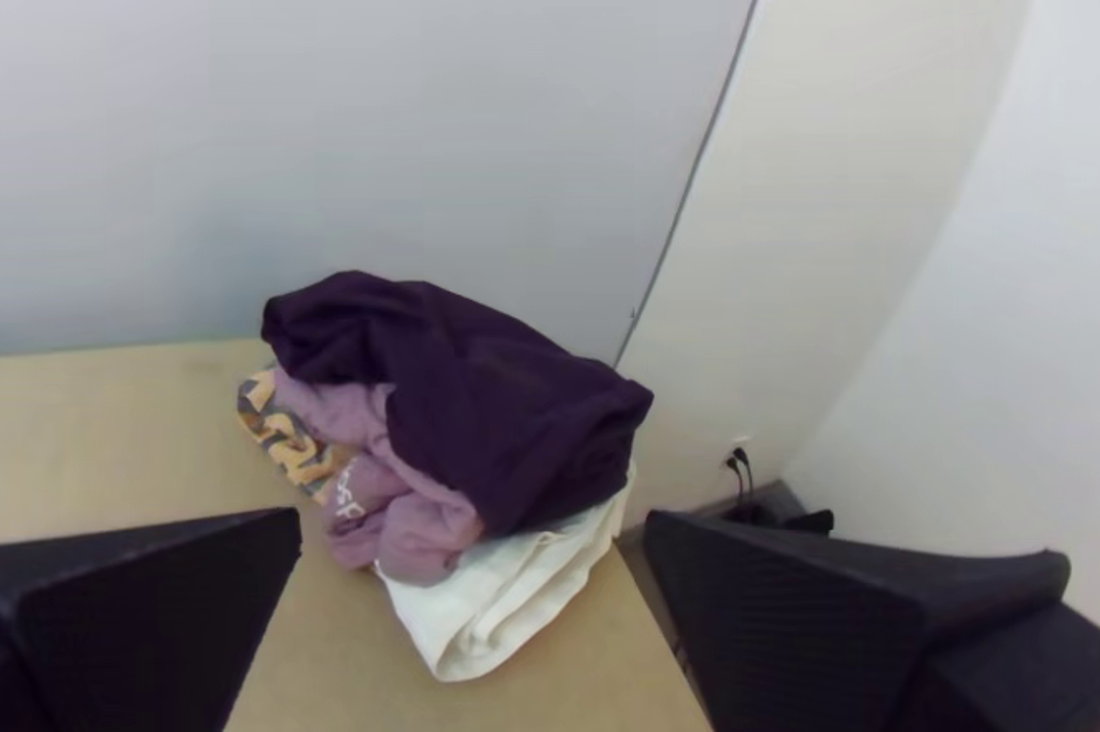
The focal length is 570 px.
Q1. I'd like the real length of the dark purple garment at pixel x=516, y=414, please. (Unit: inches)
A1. 11 inches

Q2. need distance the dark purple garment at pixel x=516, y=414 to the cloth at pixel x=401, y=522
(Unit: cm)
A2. 9 centimetres

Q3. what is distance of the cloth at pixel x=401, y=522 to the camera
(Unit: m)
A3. 0.33 metres

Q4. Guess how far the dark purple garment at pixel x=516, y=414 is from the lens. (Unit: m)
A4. 0.32 metres

